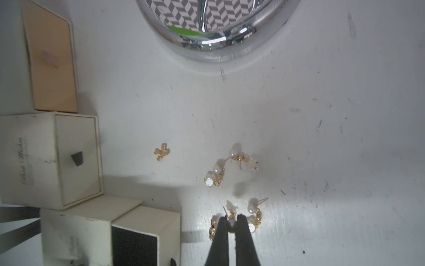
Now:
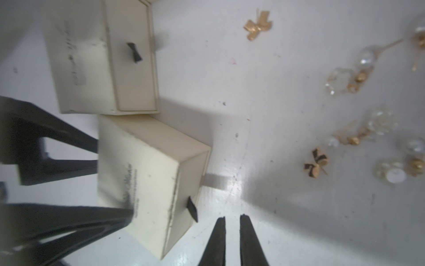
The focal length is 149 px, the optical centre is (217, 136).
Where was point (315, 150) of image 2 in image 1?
[212, 222]
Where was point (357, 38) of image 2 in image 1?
[212, 156]
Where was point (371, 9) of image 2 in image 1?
[214, 142]
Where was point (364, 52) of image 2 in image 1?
[216, 165]
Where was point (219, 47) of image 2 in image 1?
[141, 165]
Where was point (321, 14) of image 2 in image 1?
[192, 144]
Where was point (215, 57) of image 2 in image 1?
[140, 171]
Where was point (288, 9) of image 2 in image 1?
[175, 142]
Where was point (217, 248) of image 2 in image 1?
on the gripper
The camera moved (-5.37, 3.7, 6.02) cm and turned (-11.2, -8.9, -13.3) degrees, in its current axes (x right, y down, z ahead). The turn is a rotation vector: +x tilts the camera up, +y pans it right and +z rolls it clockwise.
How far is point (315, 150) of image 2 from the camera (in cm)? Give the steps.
In image 1: (212, 222)
Lens distortion: small, but non-square pixels can throw off triangulation
Depth ≈ 8.7 cm
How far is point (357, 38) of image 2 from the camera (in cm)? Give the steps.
In image 1: (212, 156)
Lens distortion: small, but non-square pixels can throw off triangulation
Depth ≈ 7.4 cm
